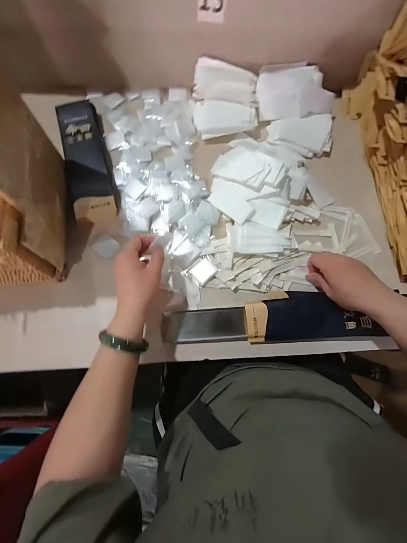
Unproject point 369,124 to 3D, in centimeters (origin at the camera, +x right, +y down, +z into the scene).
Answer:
(37.3, -33.1, 52.1)

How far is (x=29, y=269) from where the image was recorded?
348 millimetres

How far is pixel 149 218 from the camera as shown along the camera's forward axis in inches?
18.26

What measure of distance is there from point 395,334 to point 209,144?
490mm

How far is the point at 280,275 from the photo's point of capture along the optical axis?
44.5 centimetres

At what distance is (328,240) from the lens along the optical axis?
1.520ft

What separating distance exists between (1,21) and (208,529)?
78.9 cm

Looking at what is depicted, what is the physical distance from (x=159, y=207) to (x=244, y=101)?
287 mm

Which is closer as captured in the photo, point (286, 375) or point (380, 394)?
point (286, 375)

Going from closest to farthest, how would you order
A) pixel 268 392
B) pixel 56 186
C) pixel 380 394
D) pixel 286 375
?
pixel 268 392 < pixel 286 375 < pixel 56 186 < pixel 380 394

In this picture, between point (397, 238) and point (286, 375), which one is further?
point (397, 238)

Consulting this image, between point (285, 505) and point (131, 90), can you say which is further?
point (131, 90)

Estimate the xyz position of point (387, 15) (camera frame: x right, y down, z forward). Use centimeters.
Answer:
(33.7, -46.9, 42.4)

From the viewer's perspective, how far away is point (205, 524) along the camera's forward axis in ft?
0.620

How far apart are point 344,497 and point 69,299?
446 millimetres

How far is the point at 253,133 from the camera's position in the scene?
0.540 m

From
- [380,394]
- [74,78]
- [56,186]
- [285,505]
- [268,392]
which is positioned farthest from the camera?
[380,394]

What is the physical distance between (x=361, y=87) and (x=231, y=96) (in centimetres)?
29.8

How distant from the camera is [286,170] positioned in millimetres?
422

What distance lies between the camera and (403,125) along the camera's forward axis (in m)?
0.411

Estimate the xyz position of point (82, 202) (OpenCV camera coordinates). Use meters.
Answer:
(-0.226, -0.129, 0.433)

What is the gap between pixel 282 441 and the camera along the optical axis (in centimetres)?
25.9

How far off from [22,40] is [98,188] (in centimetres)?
32.0
